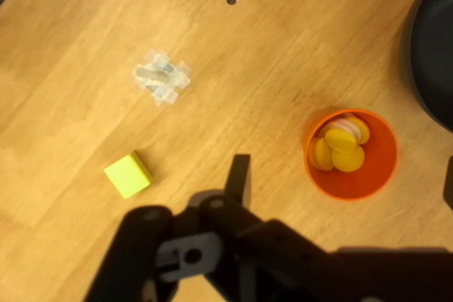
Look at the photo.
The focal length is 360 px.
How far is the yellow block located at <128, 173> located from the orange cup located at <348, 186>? 0.202 m
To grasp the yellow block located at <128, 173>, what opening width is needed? 0.032 m
